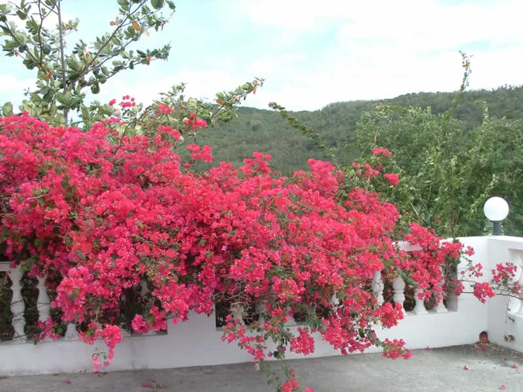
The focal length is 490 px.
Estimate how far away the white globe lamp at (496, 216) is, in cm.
449.2
